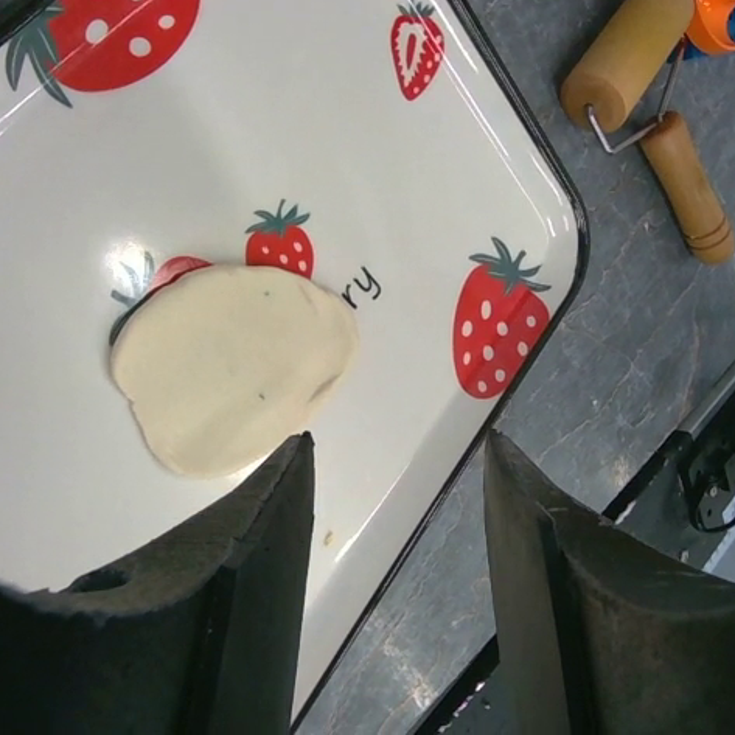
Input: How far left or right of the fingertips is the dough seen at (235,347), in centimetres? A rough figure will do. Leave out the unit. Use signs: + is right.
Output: -7
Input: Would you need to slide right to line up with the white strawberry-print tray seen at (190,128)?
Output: No
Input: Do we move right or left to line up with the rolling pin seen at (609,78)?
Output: right
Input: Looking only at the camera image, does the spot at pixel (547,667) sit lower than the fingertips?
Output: Yes
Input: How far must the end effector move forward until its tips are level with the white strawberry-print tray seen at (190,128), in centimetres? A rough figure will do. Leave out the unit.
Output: 16
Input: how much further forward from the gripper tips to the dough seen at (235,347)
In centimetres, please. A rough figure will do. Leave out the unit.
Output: 10
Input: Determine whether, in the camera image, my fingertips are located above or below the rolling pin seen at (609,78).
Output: Below
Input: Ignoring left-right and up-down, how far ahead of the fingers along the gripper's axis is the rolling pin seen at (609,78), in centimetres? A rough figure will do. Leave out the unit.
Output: 26
